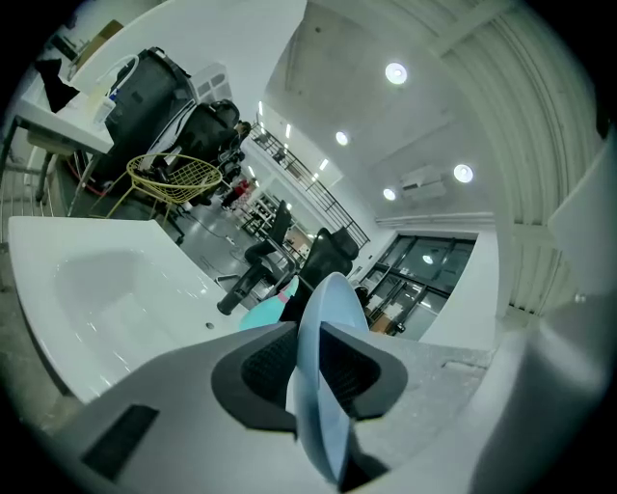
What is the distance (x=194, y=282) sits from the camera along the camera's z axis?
334 millimetres

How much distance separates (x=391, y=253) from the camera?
16.995ft

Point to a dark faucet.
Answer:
(240, 286)

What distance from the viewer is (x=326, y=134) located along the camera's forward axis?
5023mm

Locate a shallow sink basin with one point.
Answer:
(106,299)

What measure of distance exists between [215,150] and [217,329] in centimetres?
113.2

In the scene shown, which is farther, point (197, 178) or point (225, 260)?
point (225, 260)

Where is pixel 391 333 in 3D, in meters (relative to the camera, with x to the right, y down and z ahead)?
(2.189, 2.173, 3.146)

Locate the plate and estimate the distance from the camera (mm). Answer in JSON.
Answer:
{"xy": [308, 362], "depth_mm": 84}

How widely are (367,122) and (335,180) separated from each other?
2.626 m

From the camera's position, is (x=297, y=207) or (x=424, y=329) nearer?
(x=424, y=329)

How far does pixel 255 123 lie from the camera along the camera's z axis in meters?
4.810

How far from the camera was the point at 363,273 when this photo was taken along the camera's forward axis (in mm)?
5309

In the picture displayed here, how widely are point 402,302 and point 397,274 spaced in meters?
1.044

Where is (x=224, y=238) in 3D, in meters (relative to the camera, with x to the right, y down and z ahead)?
(-1.383, -0.172, 2.257)

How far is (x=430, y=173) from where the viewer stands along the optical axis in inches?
128.43

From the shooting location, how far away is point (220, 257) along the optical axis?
1691 millimetres

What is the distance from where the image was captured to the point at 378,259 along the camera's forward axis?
212.74 inches

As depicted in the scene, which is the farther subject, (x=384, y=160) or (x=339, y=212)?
(x=339, y=212)

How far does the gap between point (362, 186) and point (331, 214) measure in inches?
76.27
